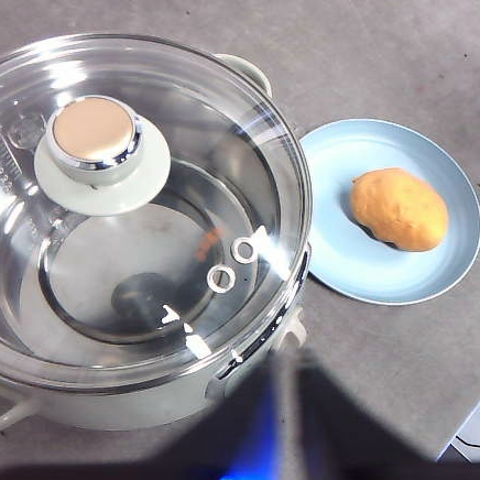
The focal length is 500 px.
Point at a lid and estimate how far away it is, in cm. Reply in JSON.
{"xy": [113, 198], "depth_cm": 27.0}
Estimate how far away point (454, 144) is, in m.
0.54
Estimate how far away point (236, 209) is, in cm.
39.3
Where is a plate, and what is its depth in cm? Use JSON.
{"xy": [443, 264], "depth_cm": 47.1}
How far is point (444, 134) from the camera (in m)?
0.55
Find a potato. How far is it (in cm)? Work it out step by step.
Position in the image: (399, 208)
Opposite edges: (351, 188), (447, 228)
Size in the image = √((447 - 351)² + (228 - 188)²) = 104 px
Actual size ≈ 9.4 cm
Depth = focal length × actual size / size in the image = 500 × 9.4 / 104 = 45.2 cm
